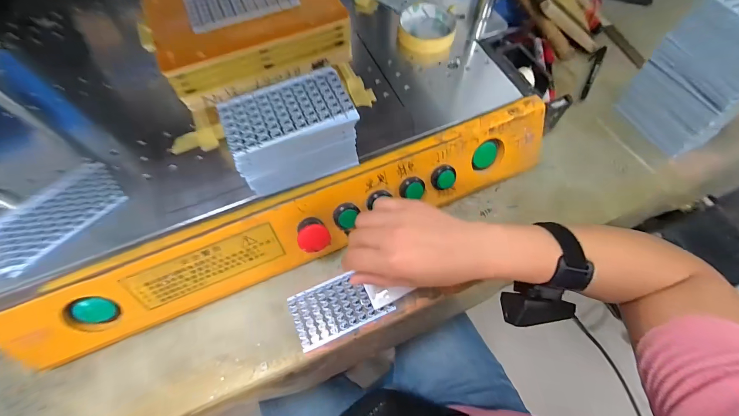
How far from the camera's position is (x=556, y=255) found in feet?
0.92

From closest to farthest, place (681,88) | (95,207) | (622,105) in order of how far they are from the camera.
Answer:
(95,207) < (681,88) < (622,105)

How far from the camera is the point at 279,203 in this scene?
0.34 metres

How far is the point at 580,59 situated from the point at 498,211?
0.33m

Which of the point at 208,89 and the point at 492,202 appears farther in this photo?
the point at 492,202

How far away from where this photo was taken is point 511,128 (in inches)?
15.45

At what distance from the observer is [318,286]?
38.1 cm

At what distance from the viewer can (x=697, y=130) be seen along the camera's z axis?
0.41 m

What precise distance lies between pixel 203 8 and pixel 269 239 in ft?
0.84

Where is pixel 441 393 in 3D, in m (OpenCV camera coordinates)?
(0.120, 0.310, 0.521)

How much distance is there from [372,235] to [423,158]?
13.9 centimetres

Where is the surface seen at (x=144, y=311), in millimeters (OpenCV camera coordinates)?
(-246, 113, 340)

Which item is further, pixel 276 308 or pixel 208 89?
pixel 276 308

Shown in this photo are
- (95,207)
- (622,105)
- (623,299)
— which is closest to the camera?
(623,299)

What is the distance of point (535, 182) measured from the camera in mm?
439

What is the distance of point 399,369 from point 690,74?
62.5 cm

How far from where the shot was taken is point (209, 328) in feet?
1.19

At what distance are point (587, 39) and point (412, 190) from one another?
43.6cm

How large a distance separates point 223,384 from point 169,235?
171mm

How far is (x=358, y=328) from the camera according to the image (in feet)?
1.19

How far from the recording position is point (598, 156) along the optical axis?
0.45 metres

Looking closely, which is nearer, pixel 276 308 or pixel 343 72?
pixel 276 308

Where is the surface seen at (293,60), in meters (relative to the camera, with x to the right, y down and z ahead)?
(-0.086, -0.166, 0.350)
